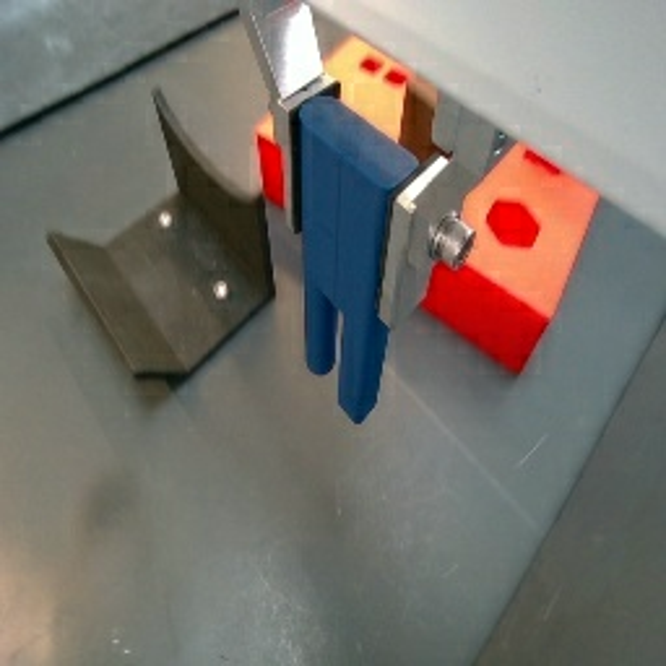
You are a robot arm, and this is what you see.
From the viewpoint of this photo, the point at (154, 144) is 383 millimetres away.
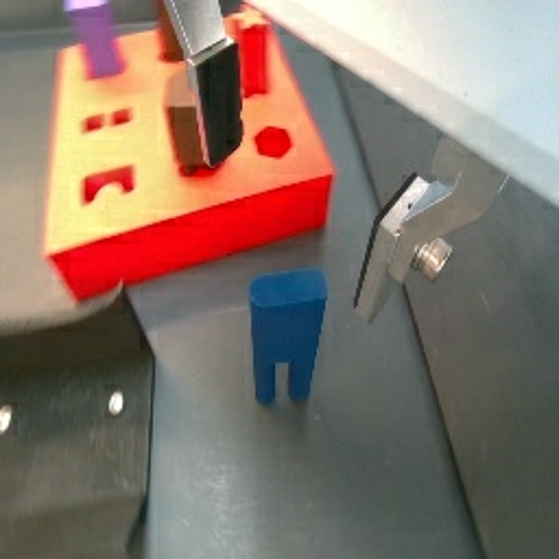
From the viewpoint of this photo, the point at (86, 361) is 244 millimetres away.
